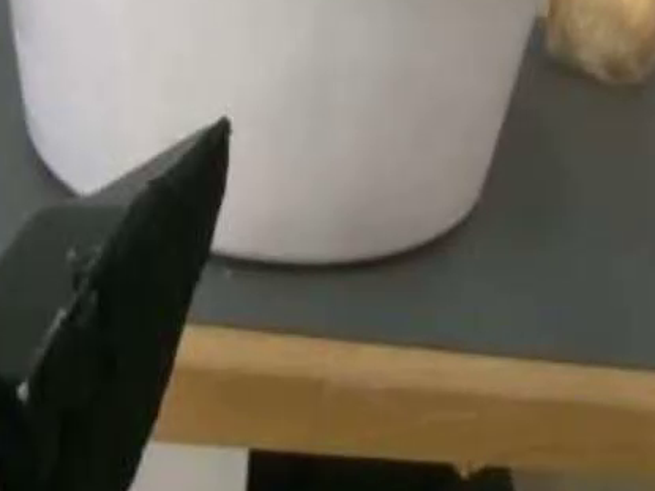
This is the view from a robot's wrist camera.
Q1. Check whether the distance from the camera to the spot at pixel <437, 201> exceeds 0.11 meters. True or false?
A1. True.

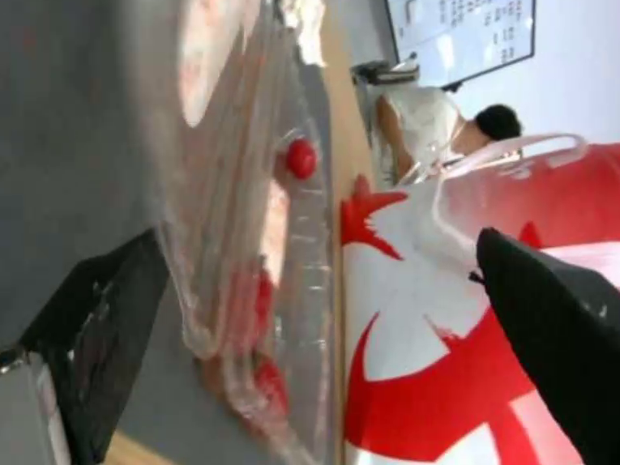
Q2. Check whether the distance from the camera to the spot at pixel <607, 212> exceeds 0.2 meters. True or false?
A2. True.

